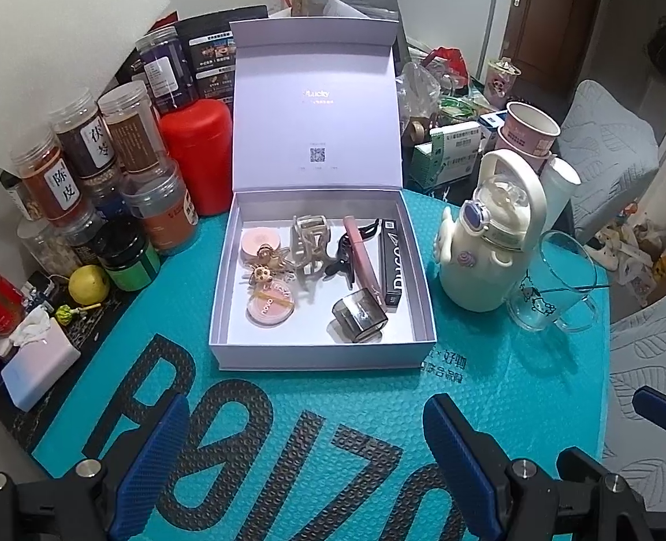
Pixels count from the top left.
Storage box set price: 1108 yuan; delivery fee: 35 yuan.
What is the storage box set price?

The storage box set price is 1108 yuan.

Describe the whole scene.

A teal surface with large black lettering holds an open pale box containing hair clips and other small items. Clear jars and a red container stand on the left, while a white jug and a glass mug are on the right. Dark gripper parts show at the bottom, and the background is cluttered.

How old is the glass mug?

Can't tell from the photo.

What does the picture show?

An open pale box of small items sits on a teal-covered table, with jars on one side and drinkware on the other.

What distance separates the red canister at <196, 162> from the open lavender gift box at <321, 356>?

They're about 29.3 centimeters apart.

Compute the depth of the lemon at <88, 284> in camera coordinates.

Somewhere near 37.4 centimeters.

